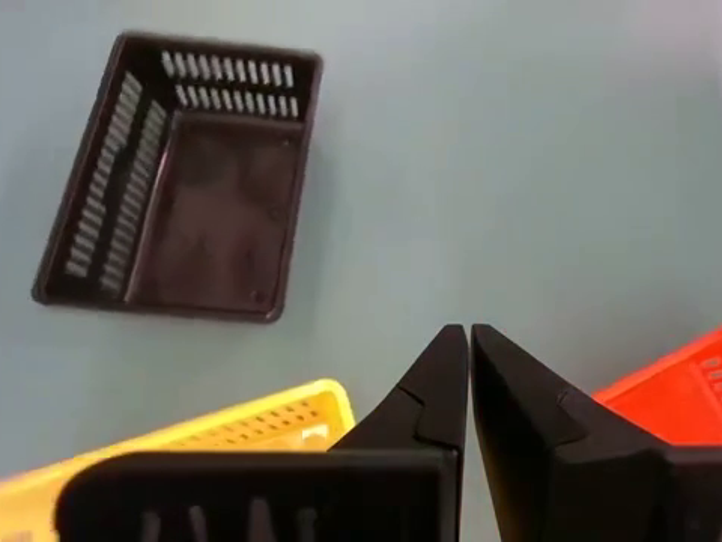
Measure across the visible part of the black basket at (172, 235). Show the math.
True size ≈ 14.9 cm
Opposite edges: (156, 312), (199, 41)
Size in the image = sqrt((199 - 156)^2 + (312 - 41)^2) = 274 px
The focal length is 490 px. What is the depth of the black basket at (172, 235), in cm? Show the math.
Distance from the camera = focal length * true size / size in the image = 490 * 14.9 / 274 = 26.6 cm
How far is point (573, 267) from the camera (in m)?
0.299
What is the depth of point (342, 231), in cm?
29.2
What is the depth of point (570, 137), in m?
0.329
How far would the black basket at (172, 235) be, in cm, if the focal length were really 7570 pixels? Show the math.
Distance from the camera = focal length * true size / size in the image = 7570 * 14.9 / 274 = 411.7 cm
